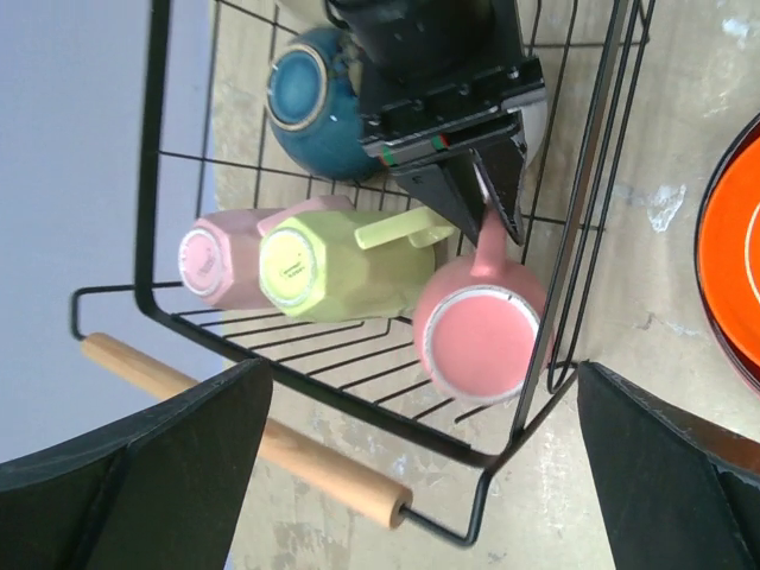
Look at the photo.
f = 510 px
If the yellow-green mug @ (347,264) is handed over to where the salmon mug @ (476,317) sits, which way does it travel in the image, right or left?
Right.

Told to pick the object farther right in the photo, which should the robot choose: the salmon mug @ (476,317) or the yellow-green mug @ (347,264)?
The salmon mug.

